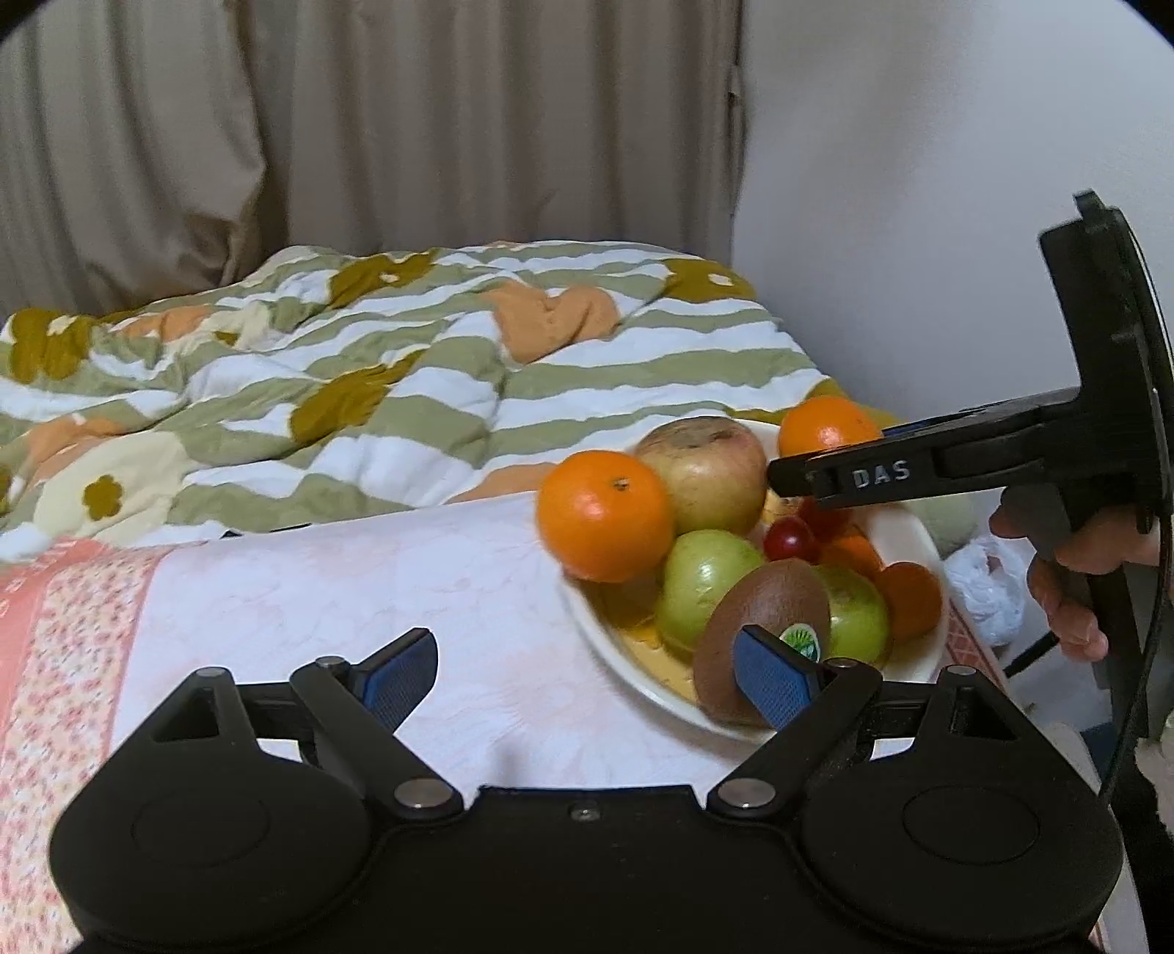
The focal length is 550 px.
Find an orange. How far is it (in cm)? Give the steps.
Position in the image: (605, 508)
Edge pixels: (536, 516), (673, 516)
Size in pixels = 673 - 536 = 137 px
Actual size: about 5.6 cm
Distance = focal length * actual size / size in pixels = 550 * 5.6 / 137 = 22.5 cm
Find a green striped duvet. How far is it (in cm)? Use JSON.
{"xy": [332, 385], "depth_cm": 68.8}
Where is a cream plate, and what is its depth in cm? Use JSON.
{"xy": [894, 531], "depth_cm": 27.8}
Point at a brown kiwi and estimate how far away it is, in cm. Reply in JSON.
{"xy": [780, 594], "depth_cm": 17.6}
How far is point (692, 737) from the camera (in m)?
0.22
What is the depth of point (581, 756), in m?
0.21
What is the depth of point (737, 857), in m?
0.05
